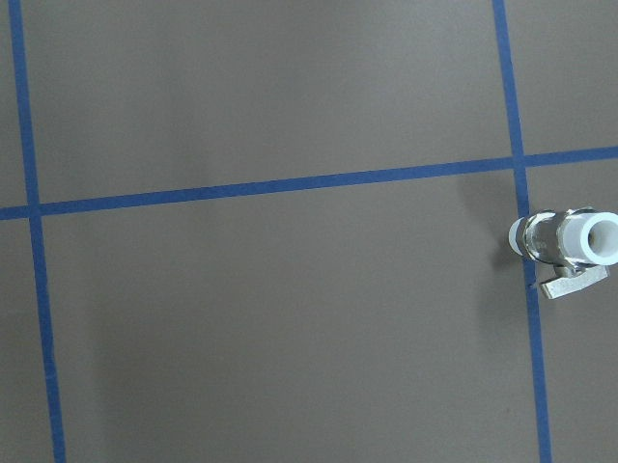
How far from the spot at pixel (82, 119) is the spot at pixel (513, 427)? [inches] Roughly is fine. 17 inches
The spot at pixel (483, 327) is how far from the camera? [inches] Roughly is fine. 15 inches
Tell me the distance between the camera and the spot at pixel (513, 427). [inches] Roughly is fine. 15 inches
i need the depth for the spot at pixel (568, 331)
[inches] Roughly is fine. 15 inches
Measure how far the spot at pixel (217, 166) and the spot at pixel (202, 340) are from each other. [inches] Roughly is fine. 6 inches
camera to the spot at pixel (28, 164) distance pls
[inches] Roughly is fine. 14 inches
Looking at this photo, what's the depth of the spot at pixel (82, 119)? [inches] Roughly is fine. 14 inches
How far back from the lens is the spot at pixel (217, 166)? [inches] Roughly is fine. 15 inches
